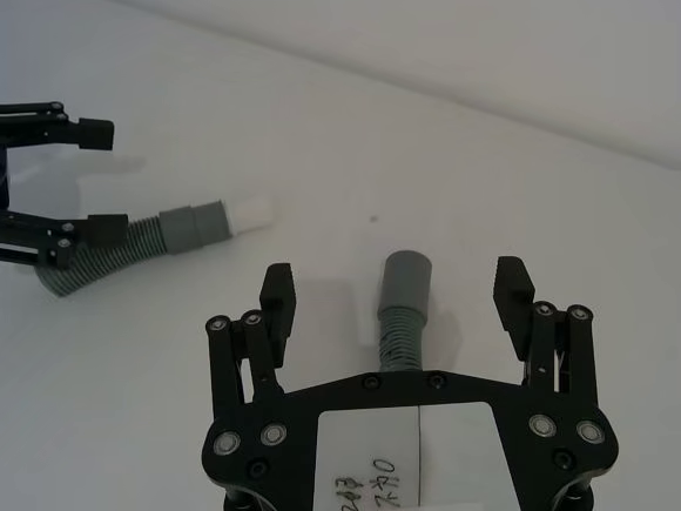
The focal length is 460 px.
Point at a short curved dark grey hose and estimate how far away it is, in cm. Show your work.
Location: (405, 282)
Endpoints: (378, 309), (426, 313)
Size in the image = √((426 - 378)² + (313 - 309)²) = 48 px
True size ≈ 2.6 cm
Distance from the camera = focal length × true size / size in the image = 460 × 2.6 / 48 = 24.9 cm
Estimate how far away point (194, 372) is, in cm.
24.5
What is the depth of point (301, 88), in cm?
42.1
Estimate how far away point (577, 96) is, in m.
0.361
